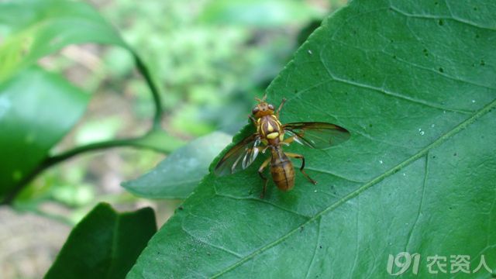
Operator: The large green leaf at (180, 169) is how far from the camera?
Robot: 4.7 inches, roughly.
Operator: What's the fruit fly's width?
Robot: My estimate is 0.7 inches.
Operator: the depth at the fruit fly?
Robot: Approximately 4.8 inches.
